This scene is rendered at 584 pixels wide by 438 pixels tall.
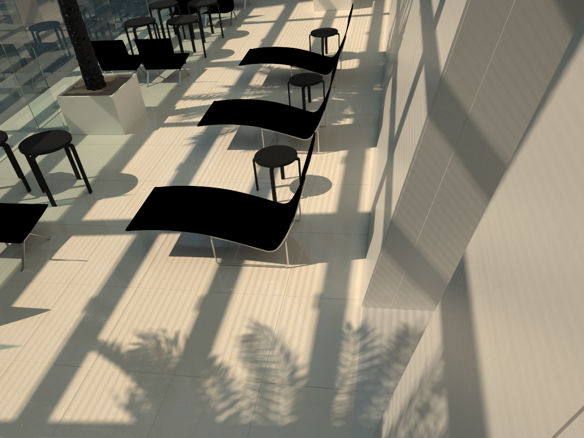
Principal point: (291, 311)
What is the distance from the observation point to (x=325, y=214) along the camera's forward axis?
620cm

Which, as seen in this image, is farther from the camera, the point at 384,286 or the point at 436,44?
the point at 384,286

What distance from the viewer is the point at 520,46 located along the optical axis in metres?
3.16

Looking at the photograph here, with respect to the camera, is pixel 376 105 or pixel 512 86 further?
pixel 376 105

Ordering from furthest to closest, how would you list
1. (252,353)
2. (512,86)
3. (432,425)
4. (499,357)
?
1. (252,353)
2. (512,86)
3. (432,425)
4. (499,357)

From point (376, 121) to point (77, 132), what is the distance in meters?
5.05

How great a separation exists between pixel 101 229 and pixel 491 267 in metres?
5.69

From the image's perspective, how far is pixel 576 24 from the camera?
303 centimetres

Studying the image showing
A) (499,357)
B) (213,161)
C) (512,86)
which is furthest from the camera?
(213,161)

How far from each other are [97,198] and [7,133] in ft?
8.60

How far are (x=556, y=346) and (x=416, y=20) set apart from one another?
5.71 m

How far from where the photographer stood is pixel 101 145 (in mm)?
8151

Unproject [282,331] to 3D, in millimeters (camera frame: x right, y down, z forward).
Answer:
(-97, 189, 4811)

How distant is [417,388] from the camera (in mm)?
2235

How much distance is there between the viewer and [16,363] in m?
4.77

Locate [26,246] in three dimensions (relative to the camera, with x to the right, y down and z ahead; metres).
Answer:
(-3.31, -0.82, 6.20)

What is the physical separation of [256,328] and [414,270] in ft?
5.23

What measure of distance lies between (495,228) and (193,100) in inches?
346

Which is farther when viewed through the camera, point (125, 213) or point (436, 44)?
point (125, 213)

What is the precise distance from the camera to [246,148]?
25.2 feet

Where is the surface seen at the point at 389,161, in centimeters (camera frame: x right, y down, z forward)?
(104, -161, 531)

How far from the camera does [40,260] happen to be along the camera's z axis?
5.96 m

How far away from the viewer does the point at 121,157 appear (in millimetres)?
7794
